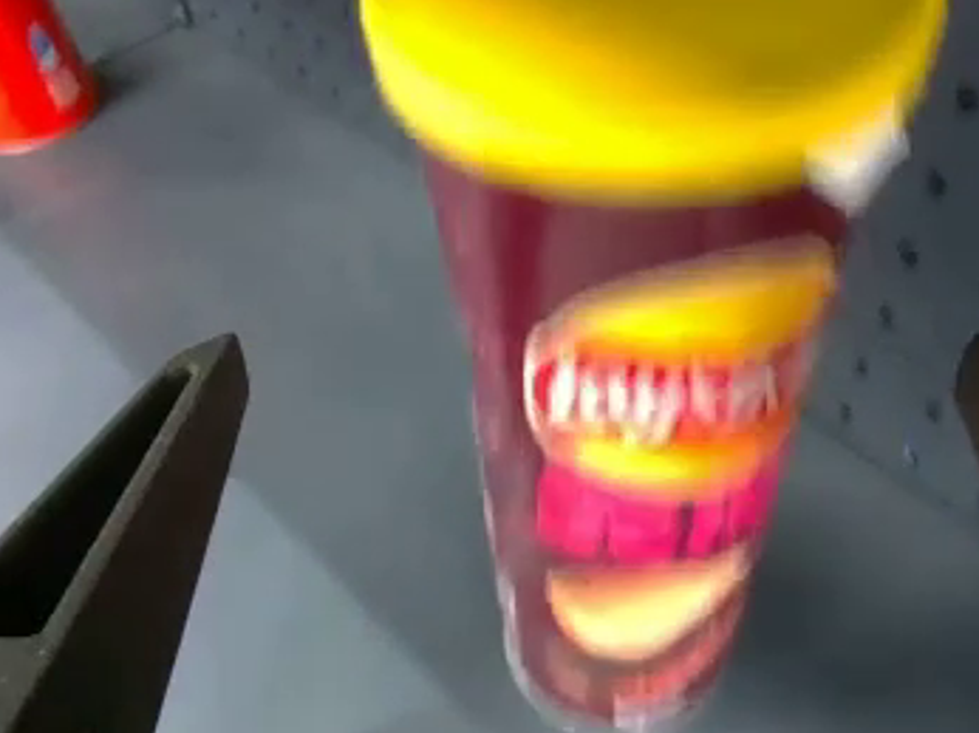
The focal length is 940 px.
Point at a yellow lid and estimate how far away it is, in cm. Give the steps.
Position in the image: (638, 41)
Opposite edges: (369, 45), (935, 45)
Apparent span = 935 − 369 = 566 px
True span ≈ 6.8 cm
Depth = focal length × true span / apparent span = 940 × 6.8 / 566 = 11.3 cm
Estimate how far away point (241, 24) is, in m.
0.474
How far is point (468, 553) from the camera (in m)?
0.307
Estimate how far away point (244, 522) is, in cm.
32.0
